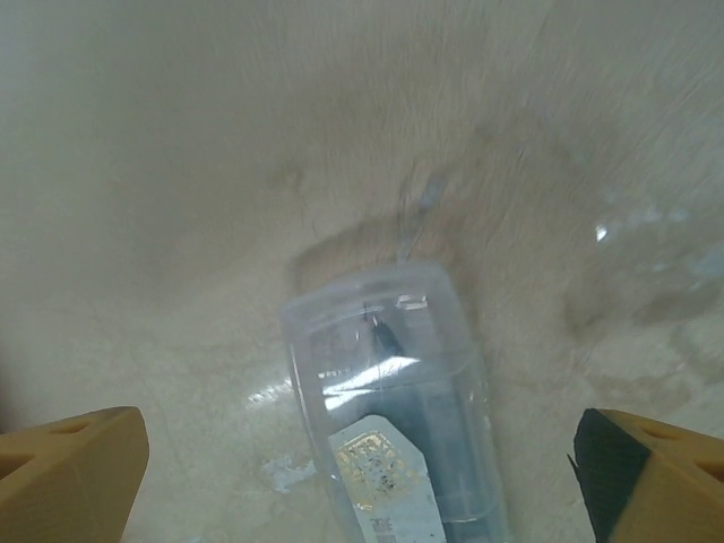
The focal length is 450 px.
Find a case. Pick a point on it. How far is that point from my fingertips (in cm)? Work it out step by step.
Where the fingertips would meet: pixel (362, 429), depth ≈ 9.4 cm
Case: pixel (390, 419), depth ≈ 11.9 cm
Forward = object depth − fingertip depth = 11.9 − 9.4 = 2.5 cm
Right of the fingertips ≈ 0.8 cm
Down from the fingertips ≈ 0.6 cm
Straight-line distance = √(forward² + right² + down²) = √(2.5² + 0.8² + 0.6²) = 2.7 cm
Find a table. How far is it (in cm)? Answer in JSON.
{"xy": [169, 170], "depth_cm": 10.5}
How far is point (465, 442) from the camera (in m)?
0.123
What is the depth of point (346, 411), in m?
0.120
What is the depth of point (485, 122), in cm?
9.3
